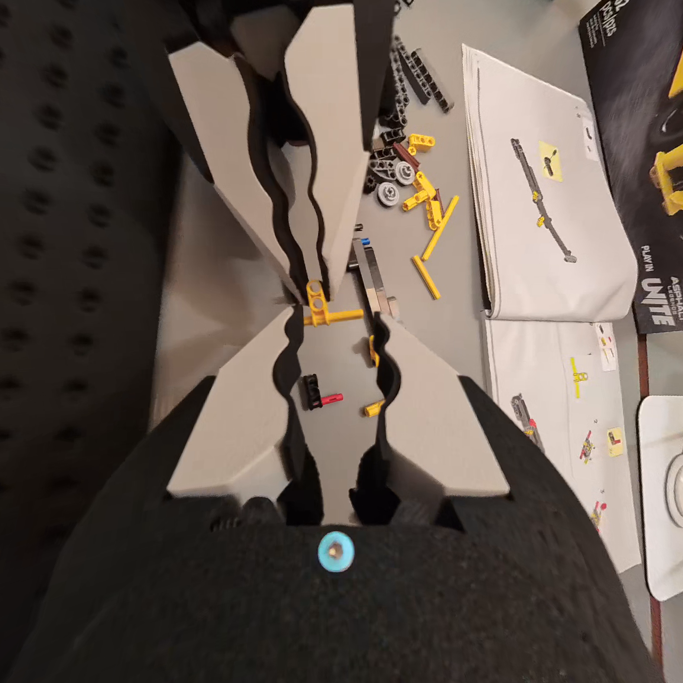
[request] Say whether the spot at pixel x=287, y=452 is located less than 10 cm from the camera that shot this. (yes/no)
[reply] Yes.
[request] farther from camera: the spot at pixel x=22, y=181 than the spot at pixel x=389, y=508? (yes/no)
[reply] No.
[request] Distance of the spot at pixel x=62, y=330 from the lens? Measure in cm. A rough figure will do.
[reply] 14
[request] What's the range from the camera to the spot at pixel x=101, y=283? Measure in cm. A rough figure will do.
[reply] 15
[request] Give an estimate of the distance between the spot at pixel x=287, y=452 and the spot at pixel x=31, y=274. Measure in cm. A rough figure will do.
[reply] 15
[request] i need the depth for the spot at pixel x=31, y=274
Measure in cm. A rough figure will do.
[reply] 14
